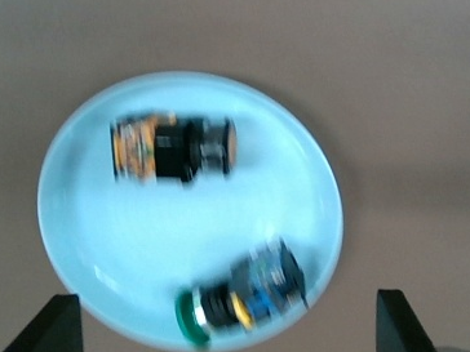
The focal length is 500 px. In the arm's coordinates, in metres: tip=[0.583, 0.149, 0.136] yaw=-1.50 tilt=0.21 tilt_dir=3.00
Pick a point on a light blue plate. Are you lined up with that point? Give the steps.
Light blue plate: at (128, 243)
Spot straight below the gripper: (256, 147)
Gap right in the picture ≈ -0.085 m
Gap up in the picture ≈ -0.065 m
Picture right, in the arm's axes = (cos(yaw), sin(yaw)) = (cos(-1.50), sin(-1.50)) = (0.071, -0.997)
Picture up, in the arm's axes = (-sin(yaw), cos(yaw)) = (0.997, 0.071)
Move = gap right × picture right + gap up × picture up = -0.085 × (0.071, -0.997) + (-0.065) × (0.997, 0.071) = (-0.071, 0.080) m
Target = tip + move = (0.583, 0.149) + (-0.071, 0.080) = (0.512, 0.229) m
Length of the move = √((-0.071)² + 0.080²) = 0.107 m
Lined up (within 0.02 m)? 0.107 ≥ 0.02, so no
